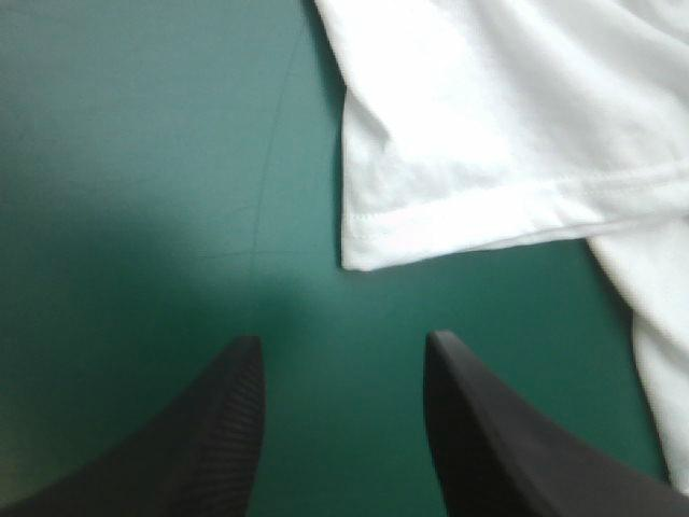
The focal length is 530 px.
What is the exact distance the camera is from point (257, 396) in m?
0.11

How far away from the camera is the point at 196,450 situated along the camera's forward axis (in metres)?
0.07

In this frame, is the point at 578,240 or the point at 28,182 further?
the point at 578,240

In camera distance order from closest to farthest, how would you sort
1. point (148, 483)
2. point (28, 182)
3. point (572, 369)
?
point (148, 483), point (28, 182), point (572, 369)

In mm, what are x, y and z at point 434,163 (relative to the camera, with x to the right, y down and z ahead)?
(36, -26, 201)

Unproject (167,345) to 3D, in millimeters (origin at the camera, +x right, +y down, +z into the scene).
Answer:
(-57, 37, 175)

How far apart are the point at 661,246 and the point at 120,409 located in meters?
0.23

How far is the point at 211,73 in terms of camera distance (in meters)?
0.18

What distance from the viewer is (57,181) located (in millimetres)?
166

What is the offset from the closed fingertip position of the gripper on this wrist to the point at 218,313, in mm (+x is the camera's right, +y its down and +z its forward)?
(-43, -4, 60)

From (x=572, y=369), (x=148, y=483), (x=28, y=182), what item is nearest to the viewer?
(x=148, y=483)

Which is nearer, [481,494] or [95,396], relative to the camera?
[481,494]

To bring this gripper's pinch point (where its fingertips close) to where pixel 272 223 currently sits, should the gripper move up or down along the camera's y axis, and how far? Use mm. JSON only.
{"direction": "up", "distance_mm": 35}

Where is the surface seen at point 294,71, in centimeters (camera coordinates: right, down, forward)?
(-1.6, -5.7, 19.0)

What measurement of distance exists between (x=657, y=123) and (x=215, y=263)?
0.641 feet

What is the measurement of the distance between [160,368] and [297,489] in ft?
0.21

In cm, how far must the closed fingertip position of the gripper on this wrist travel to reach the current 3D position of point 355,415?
8.3

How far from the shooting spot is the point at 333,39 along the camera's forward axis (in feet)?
0.62

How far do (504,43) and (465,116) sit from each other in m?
0.03

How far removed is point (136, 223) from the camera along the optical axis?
0.566 feet

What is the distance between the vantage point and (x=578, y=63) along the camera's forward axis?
0.22m

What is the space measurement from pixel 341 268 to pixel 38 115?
10.9 cm

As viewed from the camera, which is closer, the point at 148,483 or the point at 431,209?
the point at 148,483

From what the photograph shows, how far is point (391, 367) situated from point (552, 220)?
90 millimetres

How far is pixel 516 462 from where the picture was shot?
6.9 centimetres

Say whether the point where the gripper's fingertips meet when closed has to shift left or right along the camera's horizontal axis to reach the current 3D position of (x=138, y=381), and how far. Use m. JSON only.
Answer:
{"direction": "left", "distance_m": 0.066}

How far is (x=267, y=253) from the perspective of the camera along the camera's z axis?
0.609 ft
